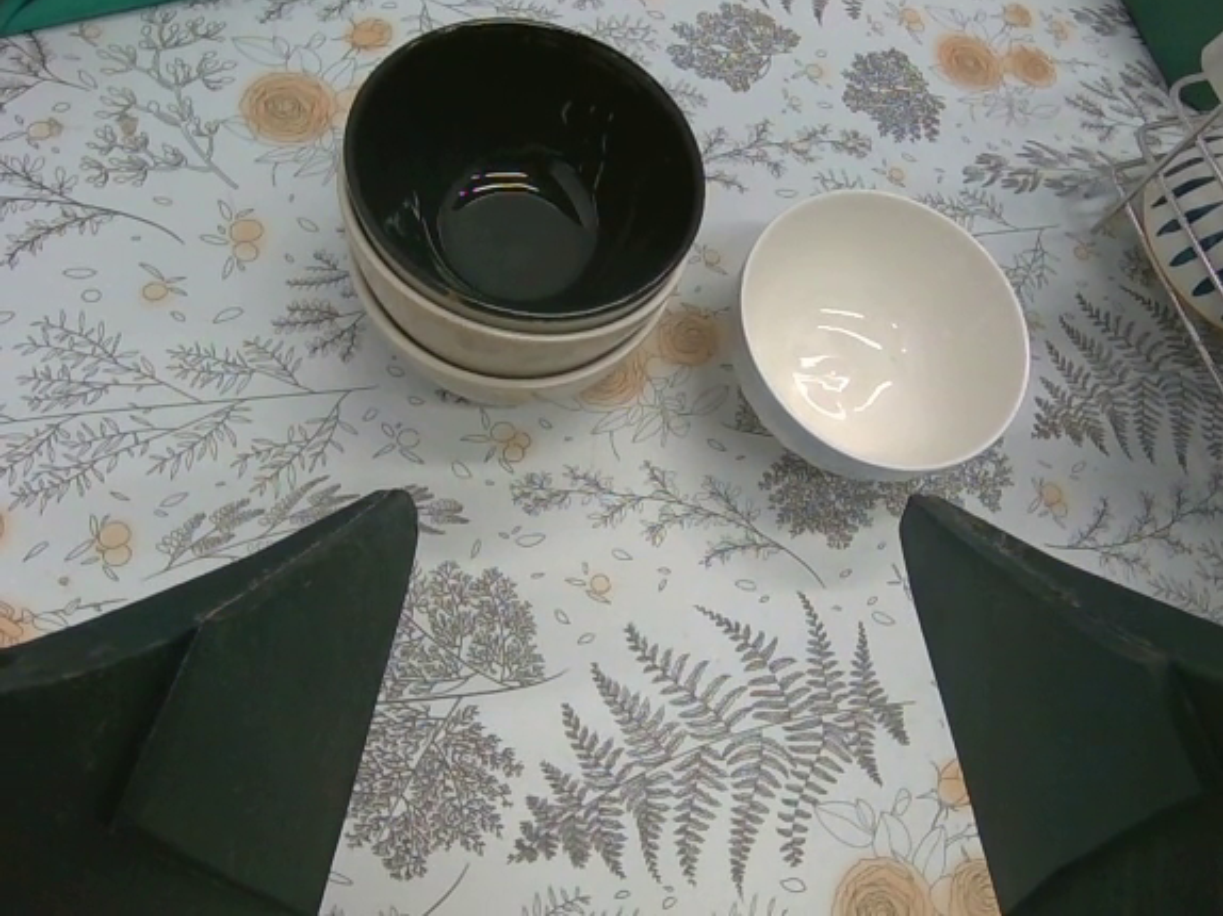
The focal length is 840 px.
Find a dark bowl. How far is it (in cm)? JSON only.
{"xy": [527, 180], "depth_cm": 30.3}
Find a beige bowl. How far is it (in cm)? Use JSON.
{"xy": [461, 341], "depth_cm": 25.6}
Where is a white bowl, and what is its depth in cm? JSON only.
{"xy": [883, 346], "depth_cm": 35.6}
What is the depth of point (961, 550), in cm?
12.3
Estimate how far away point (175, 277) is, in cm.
33.0
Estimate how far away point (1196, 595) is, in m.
0.377
